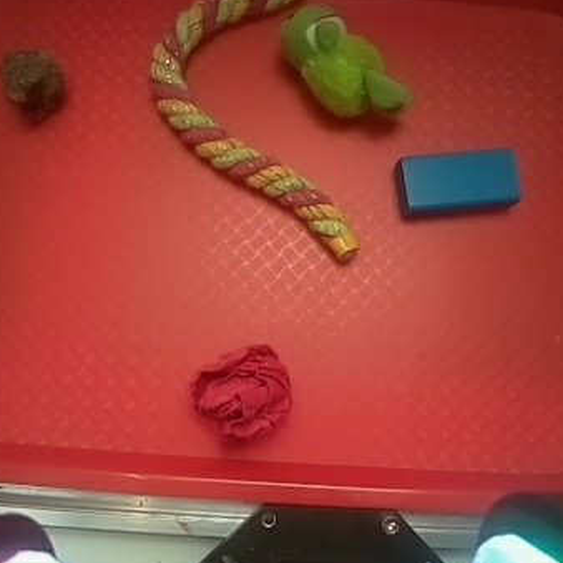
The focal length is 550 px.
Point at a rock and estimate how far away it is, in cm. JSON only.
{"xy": [34, 83], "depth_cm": 27.9}
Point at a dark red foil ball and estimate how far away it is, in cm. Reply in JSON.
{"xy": [243, 392], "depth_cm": 25.0}
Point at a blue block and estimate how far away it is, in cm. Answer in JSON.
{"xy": [459, 181], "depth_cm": 27.9}
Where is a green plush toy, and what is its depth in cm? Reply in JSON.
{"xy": [341, 63], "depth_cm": 26.5}
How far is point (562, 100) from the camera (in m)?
0.30
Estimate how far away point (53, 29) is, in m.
0.31
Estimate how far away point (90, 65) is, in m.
0.30
